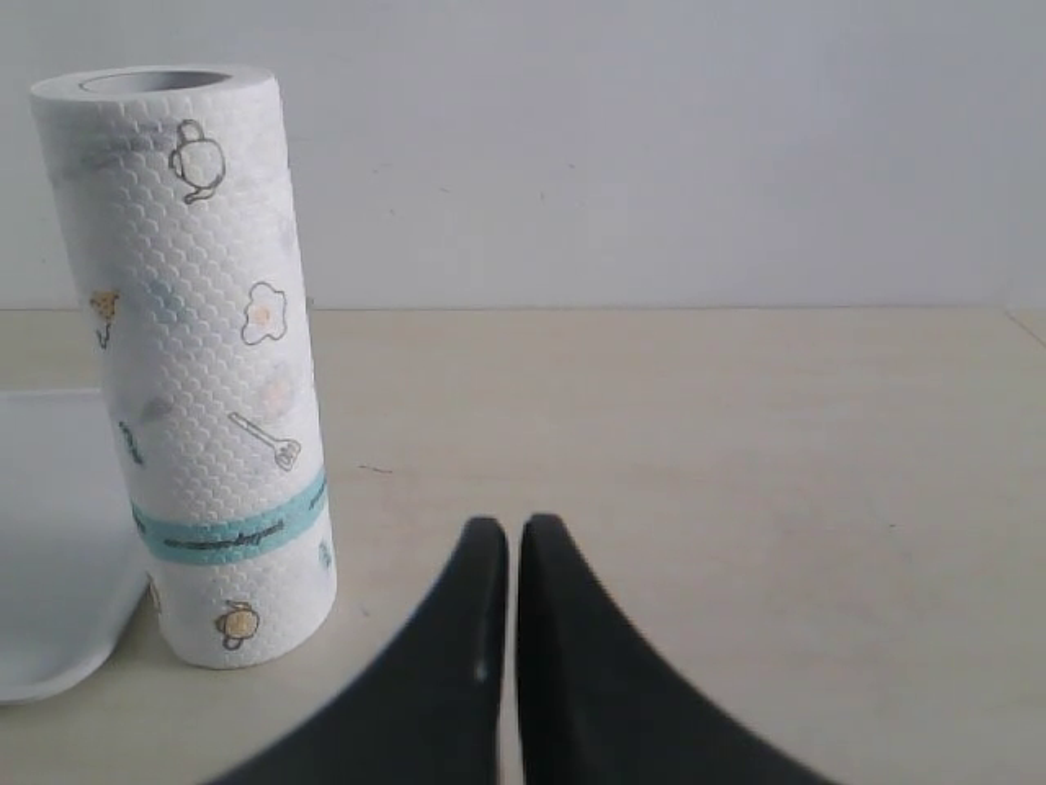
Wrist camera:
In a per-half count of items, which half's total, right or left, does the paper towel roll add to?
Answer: left
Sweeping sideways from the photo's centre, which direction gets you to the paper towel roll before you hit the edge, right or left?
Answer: left
